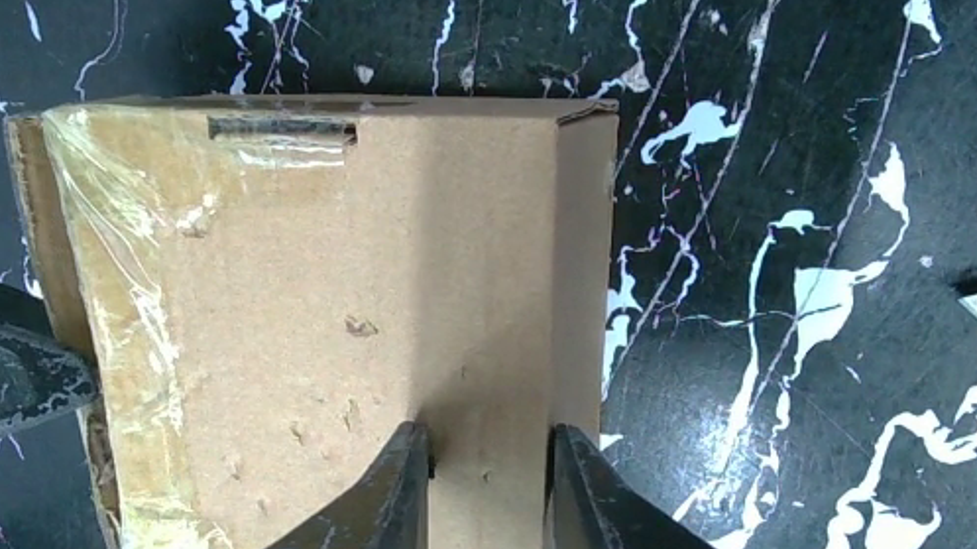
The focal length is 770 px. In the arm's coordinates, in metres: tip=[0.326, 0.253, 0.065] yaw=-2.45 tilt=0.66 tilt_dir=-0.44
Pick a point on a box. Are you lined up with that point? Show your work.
Box: pixel (287, 278)
Spot straight below the gripper: (498, 447)
Error right in the image ≈ -0.038 m
Error up in the image ≈ 0.033 m
Image right, in the arm's axes = (cos(yaw), sin(yaw)) = (cos(-2.45), sin(-2.45)) = (-0.770, -0.638)
Image up, in the arm's axes = (-sin(yaw), cos(yaw)) = (0.638, -0.770)
Move = error right × image right + error up × image up = -0.038 × (-0.770, -0.638) + 0.033 × (0.638, -0.770) = (0.050, -0.001) m
Goal = tip + move = (0.326, 0.253) + (0.050, -0.001) = (0.376, 0.252) m
Distance to move = √(0.050² + (-0.001)²) = 0.050 m
Lined up (within 0.02 m)? 0.050 ≥ 0.02, so no
